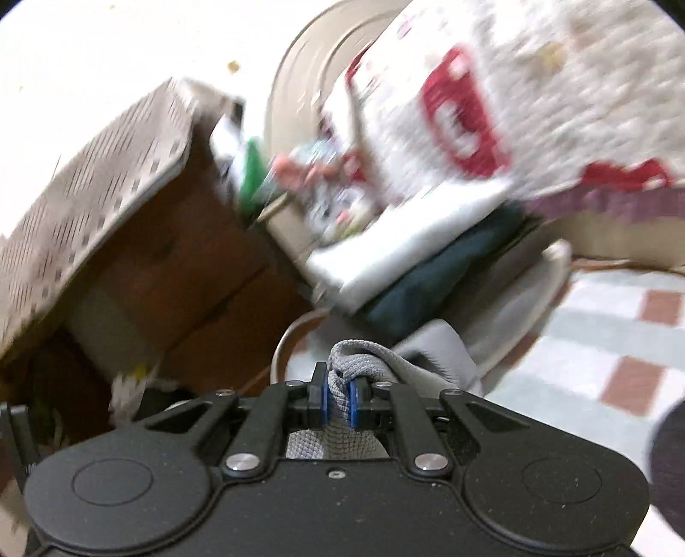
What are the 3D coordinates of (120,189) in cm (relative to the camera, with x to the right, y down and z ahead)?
(-42.3, -21.3, 49.1)

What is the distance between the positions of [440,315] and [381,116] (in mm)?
546

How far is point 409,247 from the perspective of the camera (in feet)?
1.222

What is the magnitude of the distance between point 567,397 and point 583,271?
24.9cm

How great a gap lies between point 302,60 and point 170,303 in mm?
1047

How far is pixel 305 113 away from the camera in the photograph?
3.482 ft

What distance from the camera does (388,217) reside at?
1.594ft

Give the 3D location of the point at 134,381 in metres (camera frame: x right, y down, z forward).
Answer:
(-0.582, 0.233, 0.761)

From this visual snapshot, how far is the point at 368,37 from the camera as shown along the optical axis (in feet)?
3.369

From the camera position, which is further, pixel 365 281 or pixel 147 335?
pixel 147 335

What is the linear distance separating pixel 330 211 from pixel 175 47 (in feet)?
3.813

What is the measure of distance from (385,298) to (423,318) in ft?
0.165

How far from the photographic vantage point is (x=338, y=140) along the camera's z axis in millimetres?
827

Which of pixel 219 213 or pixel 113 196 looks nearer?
pixel 113 196

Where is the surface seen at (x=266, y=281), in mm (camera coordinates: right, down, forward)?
(-164, -40, 718)

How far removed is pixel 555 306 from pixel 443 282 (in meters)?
0.220

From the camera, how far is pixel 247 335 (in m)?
0.723

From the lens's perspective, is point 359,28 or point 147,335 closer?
point 147,335

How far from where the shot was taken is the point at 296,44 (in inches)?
38.62

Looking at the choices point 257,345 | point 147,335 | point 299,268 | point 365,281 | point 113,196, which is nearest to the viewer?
point 365,281

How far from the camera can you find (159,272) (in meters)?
0.616

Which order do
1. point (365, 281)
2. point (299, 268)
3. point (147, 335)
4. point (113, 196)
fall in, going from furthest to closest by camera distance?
1. point (299, 268)
2. point (147, 335)
3. point (113, 196)
4. point (365, 281)

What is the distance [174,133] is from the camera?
0.502m
